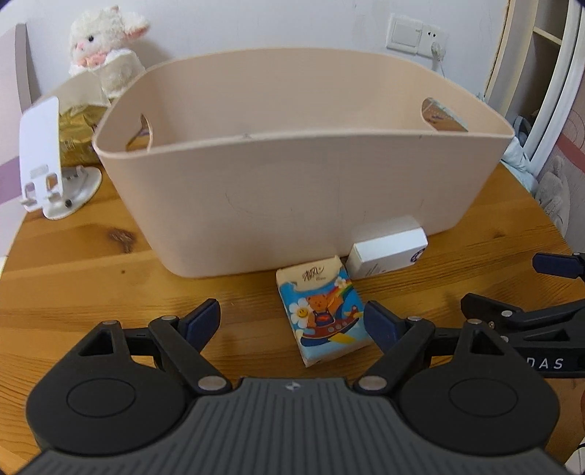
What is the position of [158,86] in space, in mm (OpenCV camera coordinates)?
(-132, -149, 212)

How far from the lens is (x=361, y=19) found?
42.3 cm

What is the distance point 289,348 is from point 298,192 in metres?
0.100

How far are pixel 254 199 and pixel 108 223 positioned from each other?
195 millimetres

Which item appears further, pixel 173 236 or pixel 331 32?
pixel 331 32

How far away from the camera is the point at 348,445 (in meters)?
0.040

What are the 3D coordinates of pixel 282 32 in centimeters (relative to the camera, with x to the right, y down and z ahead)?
(-2.2, -40.6, 42.7)

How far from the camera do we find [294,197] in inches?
5.24

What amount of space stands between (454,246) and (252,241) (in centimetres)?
19.1

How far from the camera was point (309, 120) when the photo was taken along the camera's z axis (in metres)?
0.306

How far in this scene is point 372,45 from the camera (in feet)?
1.558

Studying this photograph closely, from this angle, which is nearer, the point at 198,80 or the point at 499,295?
the point at 499,295

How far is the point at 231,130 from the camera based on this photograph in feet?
0.957

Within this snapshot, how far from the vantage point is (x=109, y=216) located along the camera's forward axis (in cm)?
23.4

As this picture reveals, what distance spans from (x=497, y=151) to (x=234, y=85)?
0.835 feet

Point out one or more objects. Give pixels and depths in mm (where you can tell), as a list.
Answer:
- white phone stand (47,160)
- tissue pack (324,311): 161 mm
- wooden bench (73,278): 185 mm
- beige tub (293,174): 121 mm
- white box (388,248): 183 mm
- plush lamb (105,47): 272 mm

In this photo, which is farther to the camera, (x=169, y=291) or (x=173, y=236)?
(x=169, y=291)

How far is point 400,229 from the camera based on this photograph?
0.618 feet
